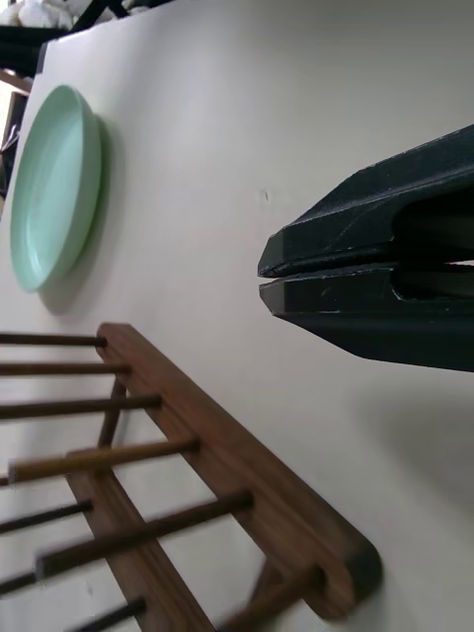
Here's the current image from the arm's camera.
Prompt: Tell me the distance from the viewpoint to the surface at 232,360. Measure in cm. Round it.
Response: 20 centimeters

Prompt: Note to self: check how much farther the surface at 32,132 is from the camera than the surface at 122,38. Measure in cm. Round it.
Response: 8 centimeters

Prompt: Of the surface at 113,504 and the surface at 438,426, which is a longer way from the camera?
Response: the surface at 113,504

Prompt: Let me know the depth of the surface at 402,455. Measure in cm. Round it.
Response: 13 centimeters

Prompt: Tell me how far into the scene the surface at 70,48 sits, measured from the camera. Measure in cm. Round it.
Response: 42 centimeters

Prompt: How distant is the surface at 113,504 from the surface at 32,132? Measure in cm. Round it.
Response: 39 centimeters

